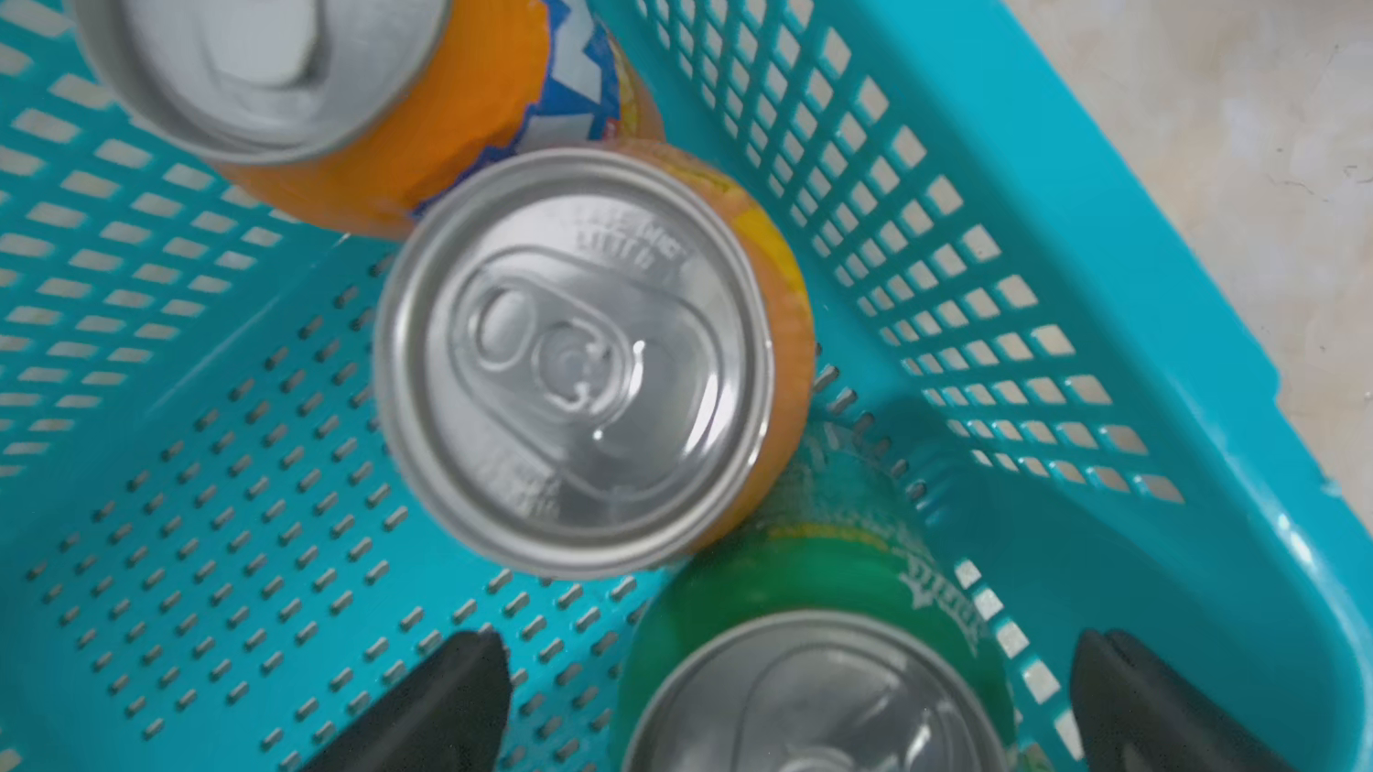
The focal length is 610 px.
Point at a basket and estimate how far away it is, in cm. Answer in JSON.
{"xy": [166, 574], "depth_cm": 20.0}
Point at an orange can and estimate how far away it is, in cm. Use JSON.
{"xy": [330, 5], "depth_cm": 8.0}
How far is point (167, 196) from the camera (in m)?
0.153
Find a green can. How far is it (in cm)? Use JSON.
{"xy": [813, 681], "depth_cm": 8.0}
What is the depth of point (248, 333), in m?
0.196
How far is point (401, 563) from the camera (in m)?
0.196
